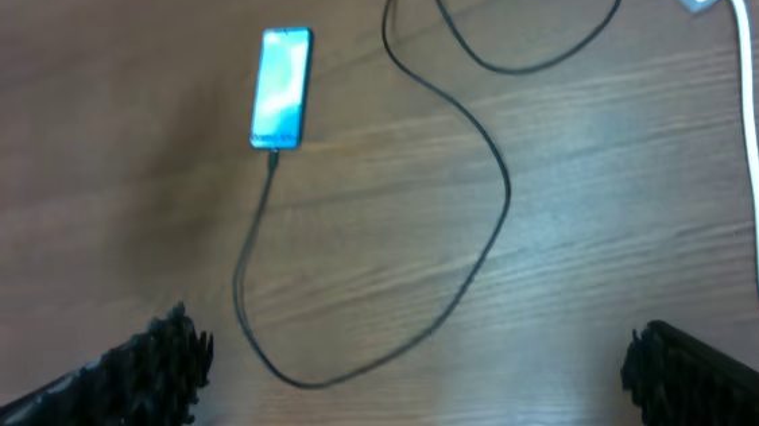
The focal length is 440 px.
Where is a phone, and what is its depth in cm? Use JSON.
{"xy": [286, 43], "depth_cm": 56.9}
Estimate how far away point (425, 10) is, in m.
0.518
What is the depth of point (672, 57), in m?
0.421
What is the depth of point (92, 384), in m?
0.064
